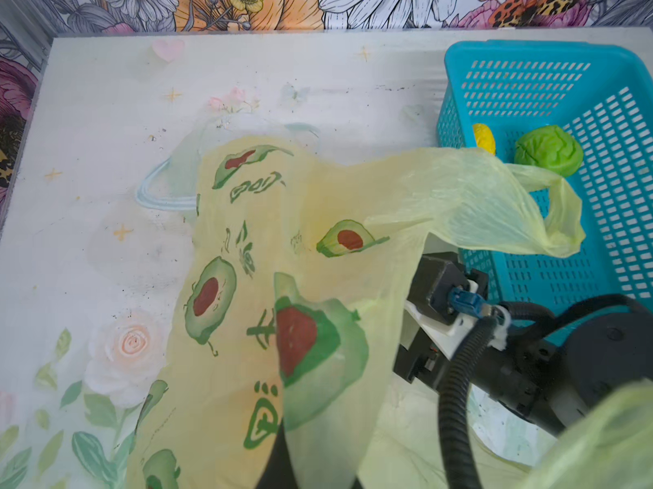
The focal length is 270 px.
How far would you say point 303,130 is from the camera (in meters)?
0.420

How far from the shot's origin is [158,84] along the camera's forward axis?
0.417 meters

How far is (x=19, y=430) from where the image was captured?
27.8 centimetres

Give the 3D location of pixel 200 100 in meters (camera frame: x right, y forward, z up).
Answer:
(-0.200, 0.417, 0.213)

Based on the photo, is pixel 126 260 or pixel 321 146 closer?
pixel 126 260

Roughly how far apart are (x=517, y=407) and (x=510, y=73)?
39.5 centimetres

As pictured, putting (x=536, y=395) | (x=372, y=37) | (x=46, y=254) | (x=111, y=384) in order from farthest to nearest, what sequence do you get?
(x=372, y=37) → (x=46, y=254) → (x=111, y=384) → (x=536, y=395)

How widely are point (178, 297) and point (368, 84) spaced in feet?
1.380

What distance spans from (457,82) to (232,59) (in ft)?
1.158

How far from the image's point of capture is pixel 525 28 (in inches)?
22.02

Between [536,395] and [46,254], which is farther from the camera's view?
[46,254]

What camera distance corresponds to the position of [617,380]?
0.460ft

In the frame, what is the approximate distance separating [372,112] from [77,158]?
17.52 inches

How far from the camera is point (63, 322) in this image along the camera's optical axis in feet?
1.018

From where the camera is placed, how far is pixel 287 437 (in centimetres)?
6.4

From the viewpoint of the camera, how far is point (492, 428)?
0.333 m

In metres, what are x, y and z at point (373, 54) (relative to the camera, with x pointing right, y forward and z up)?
(0.081, 0.479, 0.312)

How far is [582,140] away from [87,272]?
2.331ft

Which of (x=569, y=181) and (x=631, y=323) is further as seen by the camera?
(x=569, y=181)

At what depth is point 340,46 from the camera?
47.7cm

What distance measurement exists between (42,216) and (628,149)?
777 millimetres

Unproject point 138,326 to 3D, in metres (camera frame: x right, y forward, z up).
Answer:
(-0.225, 0.319, -0.092)

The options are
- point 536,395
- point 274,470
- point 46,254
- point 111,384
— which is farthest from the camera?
point 46,254
